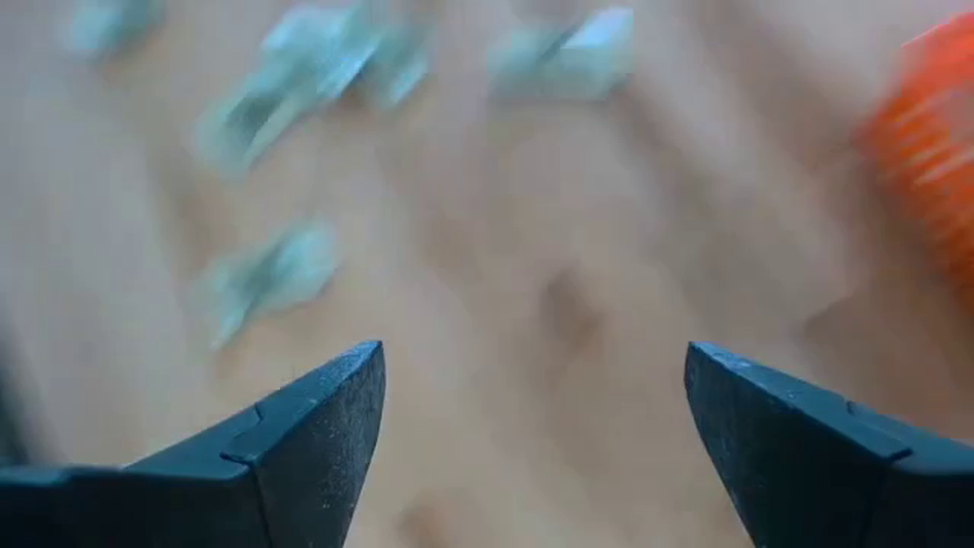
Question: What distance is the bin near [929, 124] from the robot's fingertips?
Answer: ~17.0 cm

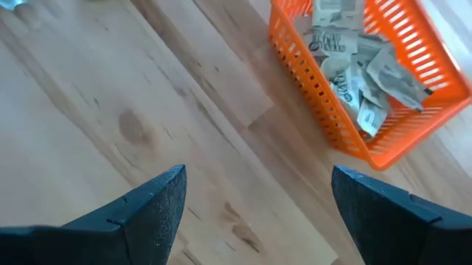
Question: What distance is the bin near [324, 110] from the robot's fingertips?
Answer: ~11.2 cm

